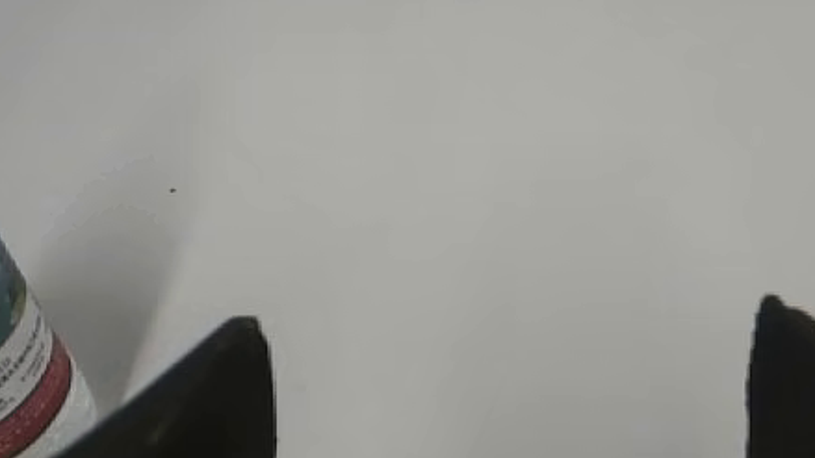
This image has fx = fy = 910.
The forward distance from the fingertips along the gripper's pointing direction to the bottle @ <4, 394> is 5.6 in.
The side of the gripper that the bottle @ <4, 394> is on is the left.
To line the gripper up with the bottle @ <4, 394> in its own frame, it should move 6.2 in to the left and 4.3 in down.
